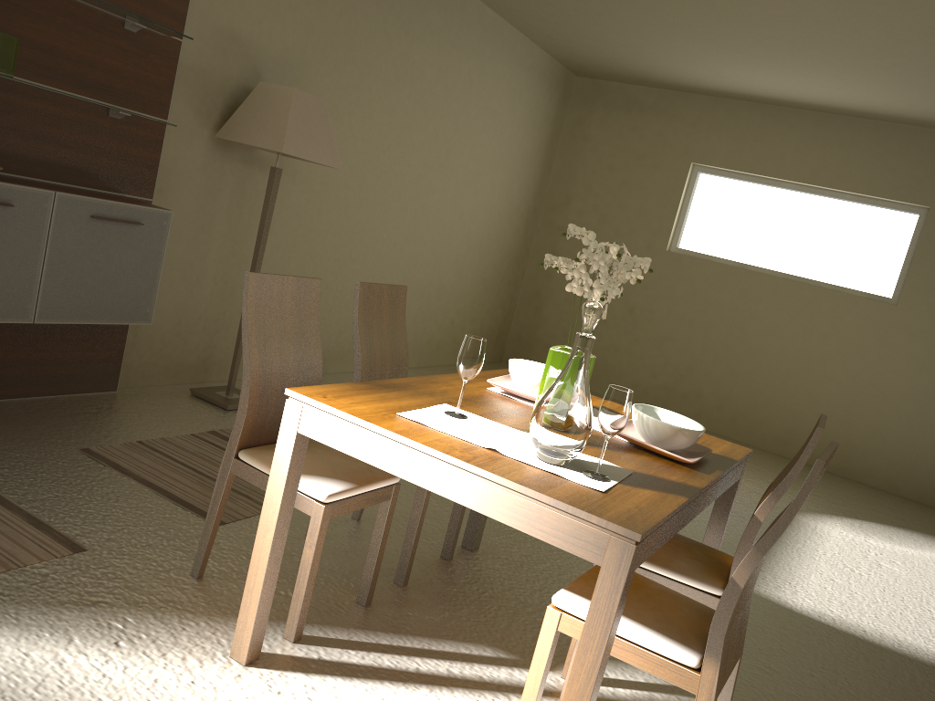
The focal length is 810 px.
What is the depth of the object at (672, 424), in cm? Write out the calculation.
Edge pixels: (633, 405), (703, 433)
True span ~ 23.7 cm
Apparent span = sqrt((703 - 633)**2 + (433 - 405)**2) = 75 px
Depth = focal length * true span / apparent span = 810 * 23.7 / 75 = 256.0 cm
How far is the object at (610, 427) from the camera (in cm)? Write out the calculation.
Edge pixels: (623, 386), (593, 479)
True span ~ 24.2 cm
Apparent span = sqrt((623 - 593)**2 + (479 - 386)**2) = 98 px
Depth = focal length * true span / apparent span = 810 * 24.2 / 98 = 200.0 cm
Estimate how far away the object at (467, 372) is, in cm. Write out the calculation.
Edge pixels: (475, 336), (458, 418)
True span ~ 23.7 cm
Apparent span = sqrt((475 - 458)**2 + (418 - 336)**2) = 84 px
Depth = focal length * true span / apparent span = 810 * 23.7 / 84 = 228.5 cm
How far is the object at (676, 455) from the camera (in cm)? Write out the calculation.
Edge pixels: (623, 429), (703, 457)
True span ~ 26.7 cm
Apparent span = sqrt((703 - 623)**2 + (457 - 429)**2) = 85 px
Depth = focal length * true span / apparent span = 810 * 26.7 / 85 = 254.4 cm
